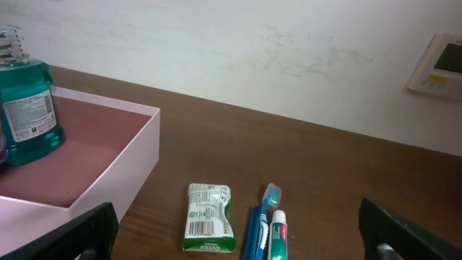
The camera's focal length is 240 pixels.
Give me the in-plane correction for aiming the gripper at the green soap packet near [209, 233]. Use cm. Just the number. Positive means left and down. 2.1, 12.9
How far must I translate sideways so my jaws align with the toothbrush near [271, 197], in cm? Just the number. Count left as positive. -6.0
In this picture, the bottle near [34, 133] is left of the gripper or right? left
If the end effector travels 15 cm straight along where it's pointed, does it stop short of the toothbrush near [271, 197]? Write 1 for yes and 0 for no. 1
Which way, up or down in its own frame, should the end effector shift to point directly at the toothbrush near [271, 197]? down
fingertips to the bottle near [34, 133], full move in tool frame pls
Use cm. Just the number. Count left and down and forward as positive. 26.6, 6.4, 21.0
